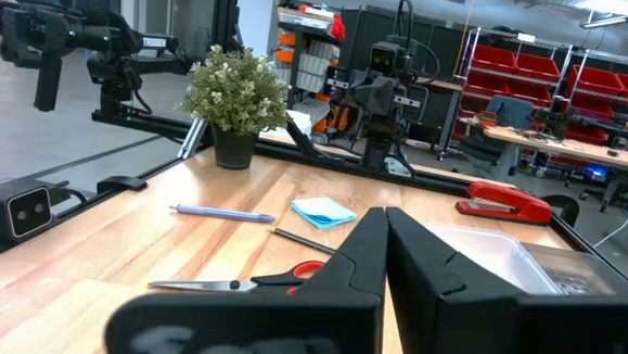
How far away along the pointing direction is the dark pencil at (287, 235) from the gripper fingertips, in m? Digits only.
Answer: 0.307
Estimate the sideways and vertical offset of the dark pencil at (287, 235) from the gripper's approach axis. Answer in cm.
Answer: left by 9.2; down by 20.1
